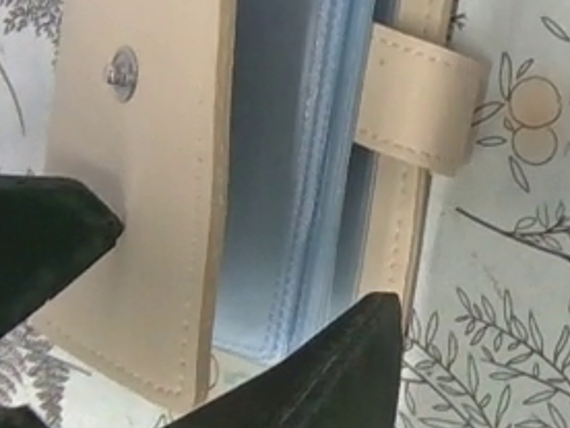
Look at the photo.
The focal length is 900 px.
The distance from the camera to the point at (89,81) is 17.0 cm.
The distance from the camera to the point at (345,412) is 10.9 cm.
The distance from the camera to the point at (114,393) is 21.6 cm.
